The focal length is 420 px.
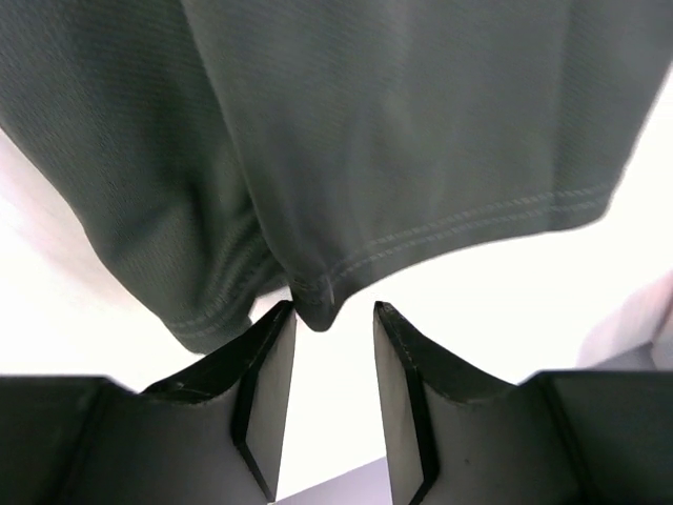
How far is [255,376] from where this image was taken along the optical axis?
9.4cm

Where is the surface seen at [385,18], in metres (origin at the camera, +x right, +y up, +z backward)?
(0.012, 0.053, -0.093)

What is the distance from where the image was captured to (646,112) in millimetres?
137

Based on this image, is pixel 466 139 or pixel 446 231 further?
pixel 446 231

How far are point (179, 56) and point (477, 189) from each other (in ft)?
0.334

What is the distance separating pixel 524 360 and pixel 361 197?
0.838ft

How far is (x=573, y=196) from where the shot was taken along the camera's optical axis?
152 mm

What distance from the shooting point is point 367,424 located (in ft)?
1.029

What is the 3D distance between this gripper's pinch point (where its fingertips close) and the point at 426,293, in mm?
68

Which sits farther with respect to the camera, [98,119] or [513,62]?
[513,62]

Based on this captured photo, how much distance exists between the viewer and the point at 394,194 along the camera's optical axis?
133 millimetres

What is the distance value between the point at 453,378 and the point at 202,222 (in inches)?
3.14

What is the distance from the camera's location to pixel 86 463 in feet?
0.130

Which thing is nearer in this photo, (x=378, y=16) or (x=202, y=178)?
(x=378, y=16)

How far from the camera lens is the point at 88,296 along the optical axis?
0.445 ft

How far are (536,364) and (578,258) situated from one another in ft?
0.483

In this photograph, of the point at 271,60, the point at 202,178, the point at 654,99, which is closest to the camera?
the point at 271,60

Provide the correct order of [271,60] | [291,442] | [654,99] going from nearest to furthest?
1. [271,60]
2. [654,99]
3. [291,442]

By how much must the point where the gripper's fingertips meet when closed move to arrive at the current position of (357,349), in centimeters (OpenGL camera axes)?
(1.3, -3.2, -7.1)

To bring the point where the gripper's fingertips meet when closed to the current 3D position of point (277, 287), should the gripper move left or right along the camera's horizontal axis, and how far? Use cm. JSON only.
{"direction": "left", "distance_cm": 2.0}

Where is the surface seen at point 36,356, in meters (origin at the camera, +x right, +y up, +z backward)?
(-0.108, -0.038, -0.148)

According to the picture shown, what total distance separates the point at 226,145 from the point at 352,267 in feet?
0.200

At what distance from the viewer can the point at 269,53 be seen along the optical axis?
90mm

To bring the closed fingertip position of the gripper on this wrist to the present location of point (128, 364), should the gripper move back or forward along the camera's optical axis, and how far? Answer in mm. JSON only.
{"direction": "forward", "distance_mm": 20}

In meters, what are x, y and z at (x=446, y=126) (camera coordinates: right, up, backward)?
(0.034, 0.037, -0.124)

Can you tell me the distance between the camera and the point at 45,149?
9.0cm

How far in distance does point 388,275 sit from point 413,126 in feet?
0.191
